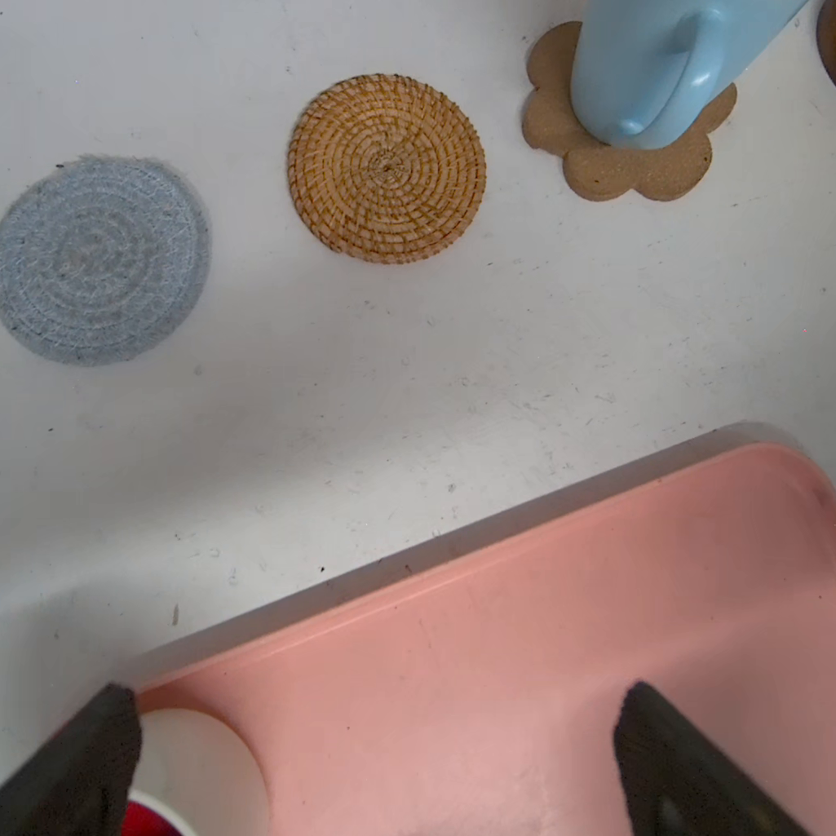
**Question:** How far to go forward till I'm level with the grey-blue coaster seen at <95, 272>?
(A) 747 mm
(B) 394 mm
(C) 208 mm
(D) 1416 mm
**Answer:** (C) 208 mm

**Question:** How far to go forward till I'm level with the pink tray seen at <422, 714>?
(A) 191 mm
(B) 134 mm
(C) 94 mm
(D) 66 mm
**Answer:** (C) 94 mm

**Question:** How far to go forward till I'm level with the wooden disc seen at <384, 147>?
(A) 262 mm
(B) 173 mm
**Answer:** (A) 262 mm

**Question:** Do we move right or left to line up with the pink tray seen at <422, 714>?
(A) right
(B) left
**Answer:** (A) right

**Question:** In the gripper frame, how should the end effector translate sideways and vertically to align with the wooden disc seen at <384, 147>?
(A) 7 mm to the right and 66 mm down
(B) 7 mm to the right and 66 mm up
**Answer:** (B) 7 mm to the right and 66 mm up

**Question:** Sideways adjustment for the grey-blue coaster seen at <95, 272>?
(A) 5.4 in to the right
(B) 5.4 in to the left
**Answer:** (B) 5.4 in to the left

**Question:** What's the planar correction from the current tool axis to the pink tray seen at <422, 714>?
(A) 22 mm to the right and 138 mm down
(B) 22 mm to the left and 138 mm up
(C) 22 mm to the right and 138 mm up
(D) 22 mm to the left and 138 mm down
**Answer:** (A) 22 mm to the right and 138 mm down

